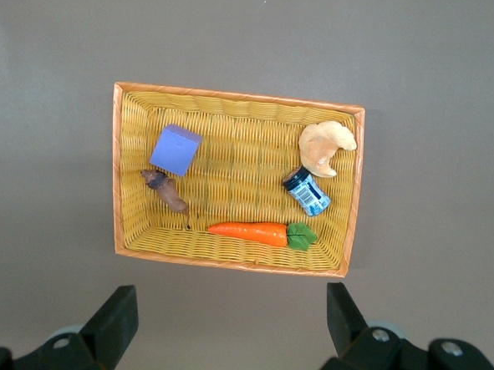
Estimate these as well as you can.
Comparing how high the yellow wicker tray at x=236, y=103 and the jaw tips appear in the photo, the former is higher.
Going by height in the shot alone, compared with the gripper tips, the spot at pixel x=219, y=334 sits lower.
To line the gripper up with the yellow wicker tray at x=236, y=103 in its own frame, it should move 1.5 centimetres left and 12.6 centimetres up.
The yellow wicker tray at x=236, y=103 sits 38.7 centimetres from the gripper's fingertips.
